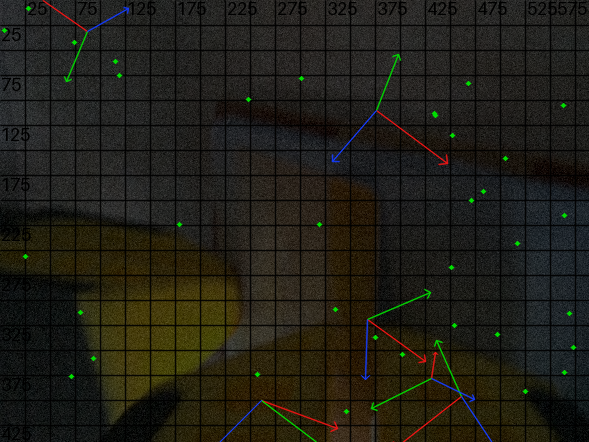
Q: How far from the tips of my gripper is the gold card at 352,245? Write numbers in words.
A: Twenty-four millimetres.
